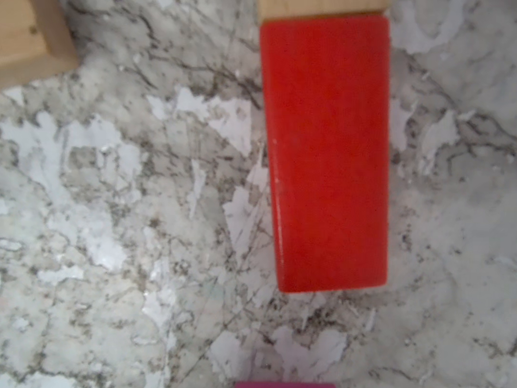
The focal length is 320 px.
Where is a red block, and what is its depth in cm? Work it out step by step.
Pixel: (323, 57)
Edges: (268, 157), (388, 149)
Apparent size = √((388 − 268)² + (157 − 149)²) = 120 px
Actual size ≈ 2.9 cm
Depth = focal length × actual size ÷ apparent size = 320 × 2.9 ÷ 120 = 7.7 cm
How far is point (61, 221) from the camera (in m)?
0.091
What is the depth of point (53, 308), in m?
0.096
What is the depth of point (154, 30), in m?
0.082
